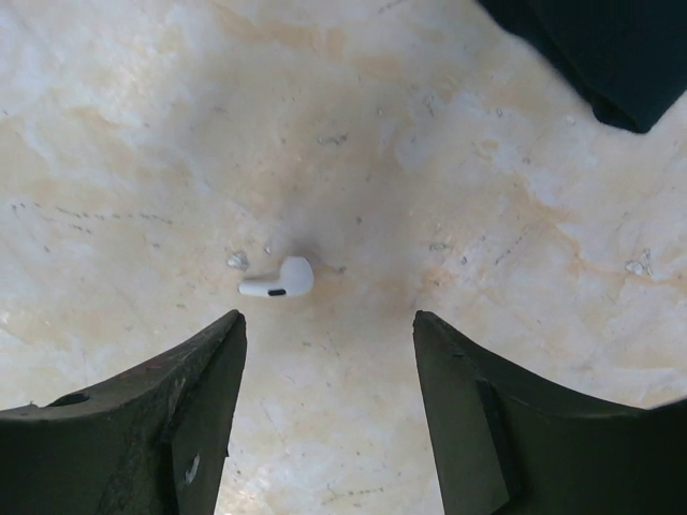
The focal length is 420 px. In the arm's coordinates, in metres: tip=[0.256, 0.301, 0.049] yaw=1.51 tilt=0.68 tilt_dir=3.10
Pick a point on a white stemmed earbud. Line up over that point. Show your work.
White stemmed earbud: at (296, 278)
Going straight down, the gripper lands at: (335, 291)
Error right in the image ≈ -0.017 m
Error up in the image ≈ 0.006 m
Image right, in the arm's axes = (cos(yaw), sin(yaw)) = (cos(1.51), sin(1.51)) = (0.061, 0.998)
Image up, in the arm's axes = (-sin(yaw), cos(yaw)) = (-0.998, 0.061)
Move = error right × image right + error up × image up = -0.017 × (0.061, 0.998) + 0.006 × (-0.998, 0.061) = (-0.007, -0.017) m
Target = tip + move = (0.256, 0.301) + (-0.007, -0.017) = (0.249, 0.284) m
Length of the move = √((-0.007)² + (-0.017)²) = 0.018 m
Lined up before the move (within 0.02 m)? 0.018 < 0.02, so yes
